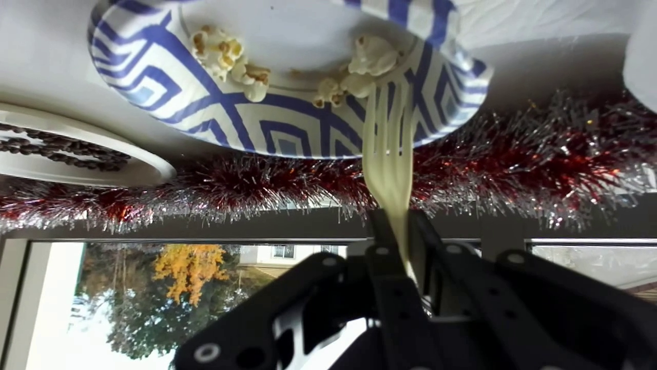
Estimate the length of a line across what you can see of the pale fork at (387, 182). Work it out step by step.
True size ≈ 2.1 cm
Endpoints: (365, 183), (411, 182)
Size in pixels = √((411 - 365)² + (183 - 182)²) = 46 px
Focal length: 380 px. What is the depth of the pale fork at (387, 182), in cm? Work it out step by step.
Depth = focal length · true size / size in pixels = 380 · 2.1 / 46 = 17.3 cm
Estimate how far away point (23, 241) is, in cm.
101.2
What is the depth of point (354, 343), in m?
0.089
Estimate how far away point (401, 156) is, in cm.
17.1
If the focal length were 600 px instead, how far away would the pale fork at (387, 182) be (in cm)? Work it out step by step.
Depth = focal length · true size / size in pixels = 600 · 2.1 / 46 = 27.4 cm
